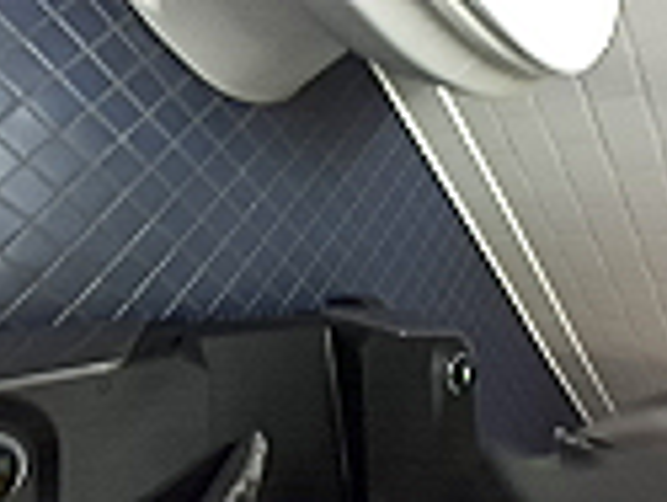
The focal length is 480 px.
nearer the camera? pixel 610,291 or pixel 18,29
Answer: pixel 18,29
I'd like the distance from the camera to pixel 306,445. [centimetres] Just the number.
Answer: 54.4
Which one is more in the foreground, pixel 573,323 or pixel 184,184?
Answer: pixel 184,184
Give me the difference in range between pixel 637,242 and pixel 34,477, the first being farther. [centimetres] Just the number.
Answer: 41.3
